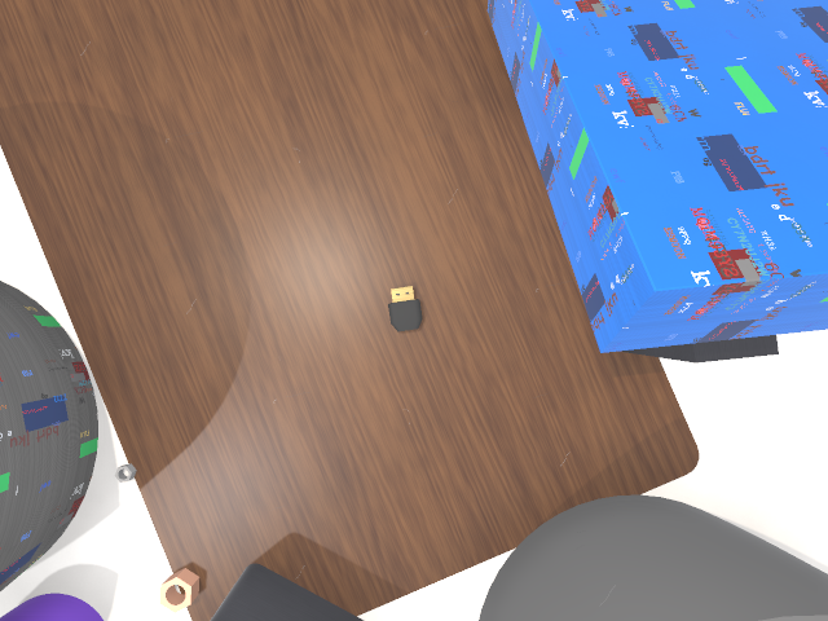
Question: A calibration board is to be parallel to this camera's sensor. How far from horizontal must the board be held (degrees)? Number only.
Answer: 1

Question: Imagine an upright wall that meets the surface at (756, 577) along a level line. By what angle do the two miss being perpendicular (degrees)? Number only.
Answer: 89

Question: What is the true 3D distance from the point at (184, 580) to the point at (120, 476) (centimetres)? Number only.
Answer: 7.7

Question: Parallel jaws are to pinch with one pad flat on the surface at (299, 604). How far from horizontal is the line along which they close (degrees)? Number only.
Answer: 0

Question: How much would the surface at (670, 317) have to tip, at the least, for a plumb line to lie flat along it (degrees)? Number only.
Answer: 27

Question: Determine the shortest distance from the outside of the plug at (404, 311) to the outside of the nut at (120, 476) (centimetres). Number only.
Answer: 19.2

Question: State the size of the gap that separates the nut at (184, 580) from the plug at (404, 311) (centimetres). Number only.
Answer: 20.4

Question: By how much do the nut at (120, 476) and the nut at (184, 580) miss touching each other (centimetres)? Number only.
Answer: 6.7

